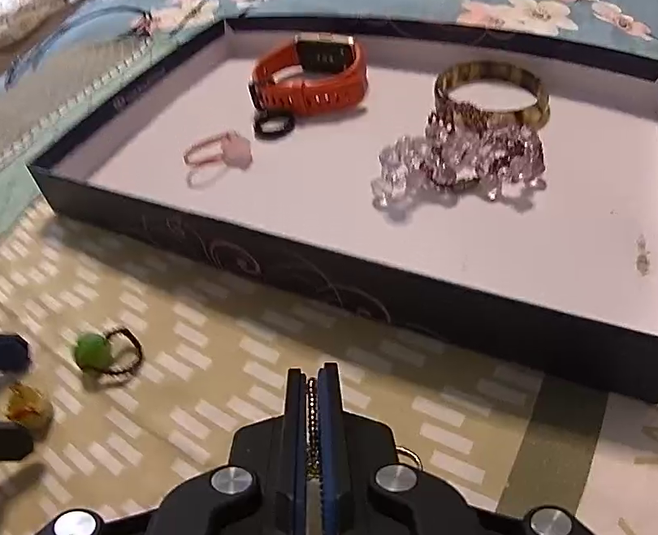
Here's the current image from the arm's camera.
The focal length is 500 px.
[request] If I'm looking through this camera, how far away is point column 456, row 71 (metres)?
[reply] The depth is 0.262 metres.
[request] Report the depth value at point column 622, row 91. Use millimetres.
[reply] Estimated at 228 millimetres.
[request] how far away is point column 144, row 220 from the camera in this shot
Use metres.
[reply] Approximately 0.199 metres.
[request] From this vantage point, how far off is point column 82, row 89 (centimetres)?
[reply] It's about 36.5 centimetres away.
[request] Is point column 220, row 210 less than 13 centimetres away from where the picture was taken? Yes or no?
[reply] no
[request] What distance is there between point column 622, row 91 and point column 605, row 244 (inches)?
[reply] Just about 4.6 inches.
